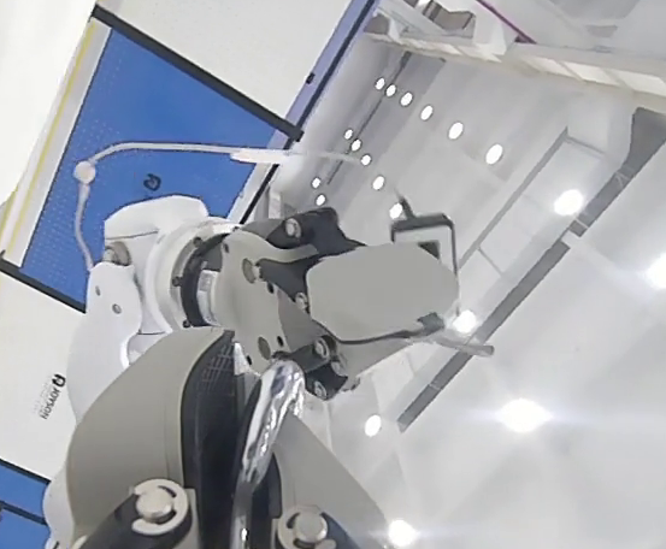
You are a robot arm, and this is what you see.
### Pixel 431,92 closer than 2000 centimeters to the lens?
yes

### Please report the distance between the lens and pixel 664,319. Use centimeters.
761

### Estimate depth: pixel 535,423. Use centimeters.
822

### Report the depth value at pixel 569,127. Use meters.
10.42

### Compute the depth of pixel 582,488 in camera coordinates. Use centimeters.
729

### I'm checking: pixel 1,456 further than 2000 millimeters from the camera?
yes

